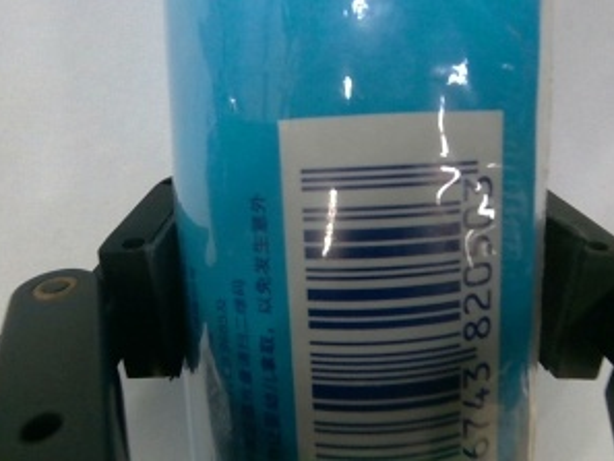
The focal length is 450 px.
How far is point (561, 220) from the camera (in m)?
0.08
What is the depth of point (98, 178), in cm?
10.3
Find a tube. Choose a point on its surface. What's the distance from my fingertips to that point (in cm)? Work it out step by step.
Where the fingertips would meet: at (336, 193), depth ≈ 10.8 cm
Tube: at (354, 120), depth ≈ 6.1 cm
Forward = object depth - fingertip depth = 6.1 - 10.8 = -4.7 cm
Right of the fingertips ≈ 0.0 cm
Down from the fingertips ≈ -0.8 cm
Total distance = √(forward² + right² + down²) = √((-4.7)² + 0.0² + (-0.8)²) = 4.8 cm
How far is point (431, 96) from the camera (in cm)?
6.1
